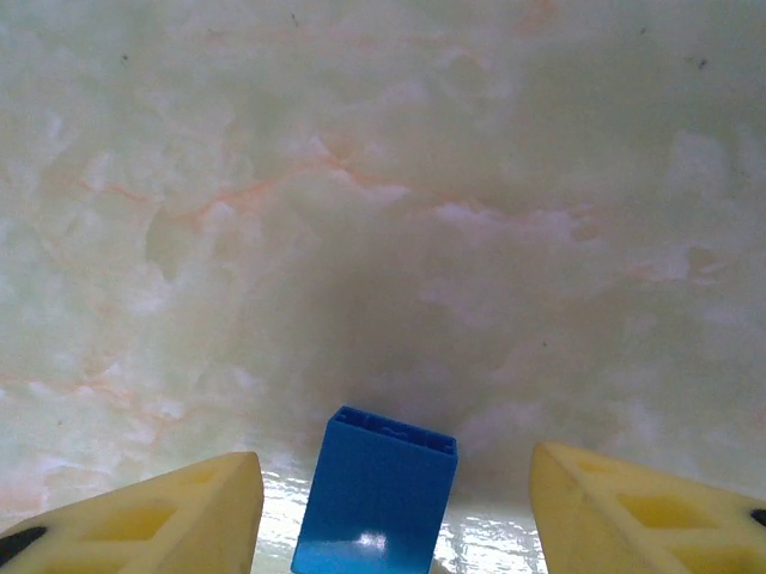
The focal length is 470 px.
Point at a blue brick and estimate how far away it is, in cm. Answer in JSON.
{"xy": [377, 508], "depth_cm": 10.8}
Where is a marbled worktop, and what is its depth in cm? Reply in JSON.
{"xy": [383, 179], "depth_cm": 12.5}
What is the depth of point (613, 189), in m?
0.118
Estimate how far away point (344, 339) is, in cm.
12.6
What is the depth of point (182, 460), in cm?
13.0
